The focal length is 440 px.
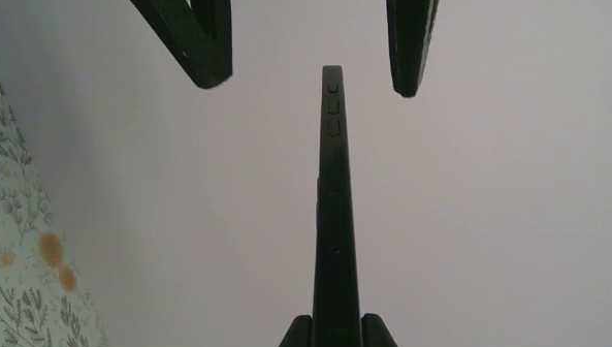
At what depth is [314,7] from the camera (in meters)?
0.493

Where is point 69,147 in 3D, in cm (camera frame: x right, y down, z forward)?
(-27.0, -3.0, 52.4)

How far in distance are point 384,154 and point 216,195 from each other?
0.206m

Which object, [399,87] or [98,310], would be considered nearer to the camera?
[399,87]

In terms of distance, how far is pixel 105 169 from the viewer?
1.735 feet

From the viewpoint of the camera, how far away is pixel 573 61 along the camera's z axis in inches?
19.65

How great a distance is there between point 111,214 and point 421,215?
0.372m

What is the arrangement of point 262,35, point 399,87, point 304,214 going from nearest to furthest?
point 399,87, point 262,35, point 304,214

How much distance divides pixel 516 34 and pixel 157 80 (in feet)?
1.349

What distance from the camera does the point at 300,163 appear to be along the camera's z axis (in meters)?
0.526

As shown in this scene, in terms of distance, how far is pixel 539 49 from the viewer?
49.7 centimetres

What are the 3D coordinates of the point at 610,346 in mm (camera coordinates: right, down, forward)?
(417, 236, 571)

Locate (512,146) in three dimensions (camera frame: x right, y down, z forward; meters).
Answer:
(0.249, -0.033, 0.520)

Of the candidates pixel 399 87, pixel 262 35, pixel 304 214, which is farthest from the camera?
pixel 304 214

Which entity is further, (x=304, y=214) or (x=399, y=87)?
(x=304, y=214)

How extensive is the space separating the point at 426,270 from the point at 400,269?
0.033m

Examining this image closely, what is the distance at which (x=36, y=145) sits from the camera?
0.522 metres

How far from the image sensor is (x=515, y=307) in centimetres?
56.0

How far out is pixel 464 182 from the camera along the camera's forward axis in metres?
0.528

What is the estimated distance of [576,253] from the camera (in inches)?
21.48

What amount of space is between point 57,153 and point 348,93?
0.341 m

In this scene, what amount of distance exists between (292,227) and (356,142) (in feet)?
0.423

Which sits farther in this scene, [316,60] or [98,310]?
[98,310]
